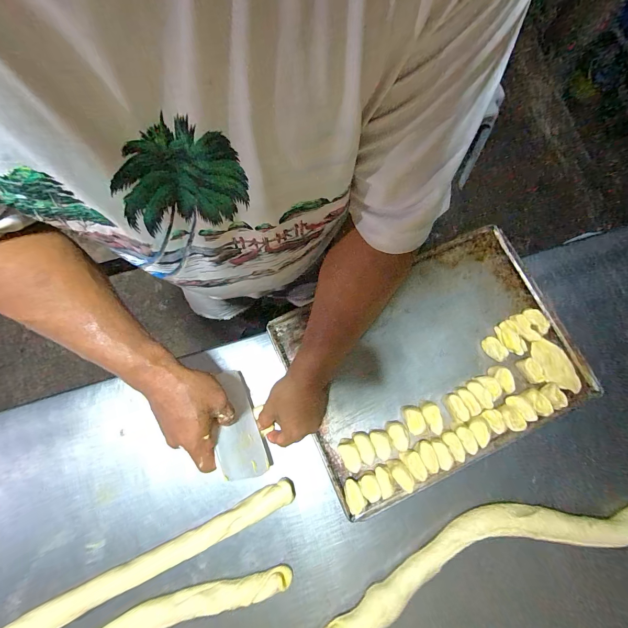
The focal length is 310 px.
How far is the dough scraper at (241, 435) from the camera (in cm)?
42.8
